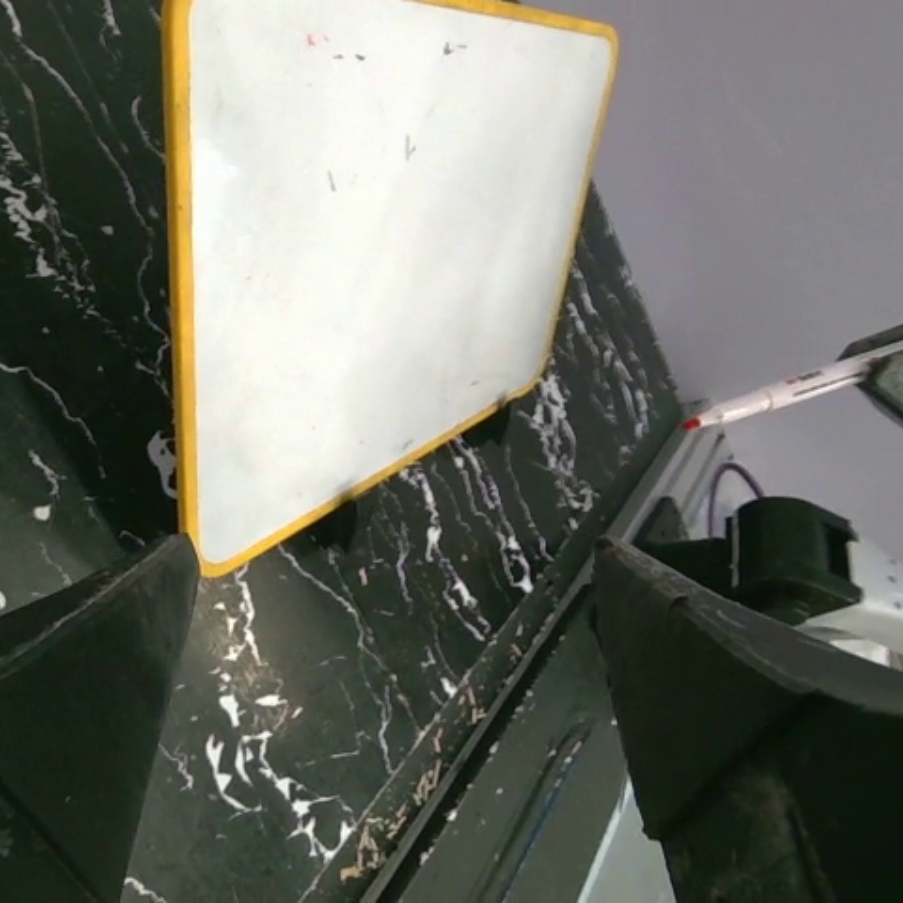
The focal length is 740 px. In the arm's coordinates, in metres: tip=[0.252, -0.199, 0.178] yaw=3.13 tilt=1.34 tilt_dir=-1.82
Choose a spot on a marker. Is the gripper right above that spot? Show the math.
Marker: pixel (813, 384)
Where the gripper would land: (45, 631)
Gap right in the picture ≈ 0.194 m
Gap up in the picture ≈ 0.098 m
Picture right, in the arm's axes = (cos(yaw), sin(yaw)) = (cos(3.13), sin(3.13)) = (-1.000, 0.012)
Picture up, in the arm's axes = (-sin(yaw), cos(yaw)) = (-0.012, -1.000)
Move = gap right × picture right + gap up × picture up = 0.194 × (-1.000, 0.012) + 0.098 × (-0.012, -1.000) = (-0.195, -0.096) m
Target = tip + move = (0.252, -0.199) + (-0.195, -0.096) = (0.057, -0.295) m
Length of the move = √((-0.195)² + (-0.096)²) = 0.217 m
Lined up (within 0.02 m)? 0.217 ≥ 0.02, so no
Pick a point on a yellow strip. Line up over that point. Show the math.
Yellow strip: pixel (177, 55)
Where the gripper would land: (45, 631)
Gap right in the picture ≈ -0.046 m (measured parallel to the ground, though from here the point appears right of the landing spot)
Gap up in the picture ≈ 0.130 m
Picture right, in the arm's axes = (cos(yaw), sin(yaw)) = (cos(3.13), sin(3.13)) = (-1.000, 0.012)
Picture up, in the arm's axes = (-sin(yaw), cos(yaw)) = (-0.012, -1.000)
Move = gap right × picture right + gap up × picture up = -0.046 × (-1.000, 0.012) + 0.130 × (-0.012, -1.000) = (0.044, -0.131) m
Target = tip + move = (0.252, -0.199) + (0.044, -0.131) = (0.296, -0.330) m
Length of the move = √(0.044² + (-0.131)²) = 0.138 m
Lined up already (within 0.02 m)? 0.138 ≥ 0.02, so no
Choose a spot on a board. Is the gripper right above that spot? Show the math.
Board: pixel (382, 158)
Where the gripper would land: (45, 631)
Gap right in the picture ≈ 0.044 m
Gap up in the picture ≈ 0.168 m
Picture right, in the arm's axes = (cos(yaw), sin(yaw)) = (cos(3.13), sin(3.13)) = (-1.000, 0.012)
Picture up, in the arm's axes = (-sin(yaw), cos(yaw)) = (-0.012, -1.000)
Move = gap right × picture right + gap up × picture up = 0.044 × (-1.000, 0.012) + 0.168 × (-0.012, -1.000) = (-0.046, -0.167) m
Target = tip + move = (0.252, -0.199) + (-0.046, -0.167) = (0.206, -0.366) m
Length of the move = √((-0.046)² + (-0.167)²) = 0.173 m
Lined up (within 0.02 m)? 0.173 ≥ 0.02, so no
